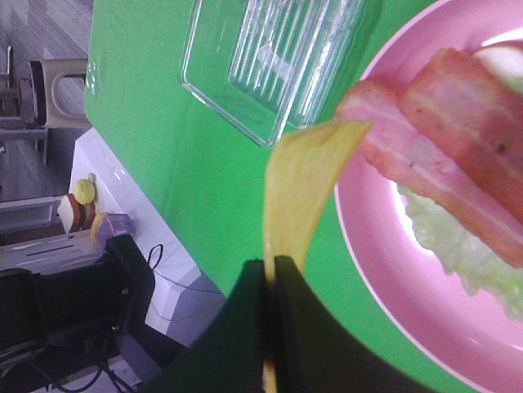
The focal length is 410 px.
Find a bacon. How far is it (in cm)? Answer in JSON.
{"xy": [402, 153], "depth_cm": 23.5}
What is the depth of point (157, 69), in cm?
49.8
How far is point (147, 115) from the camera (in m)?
0.528
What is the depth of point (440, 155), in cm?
21.9
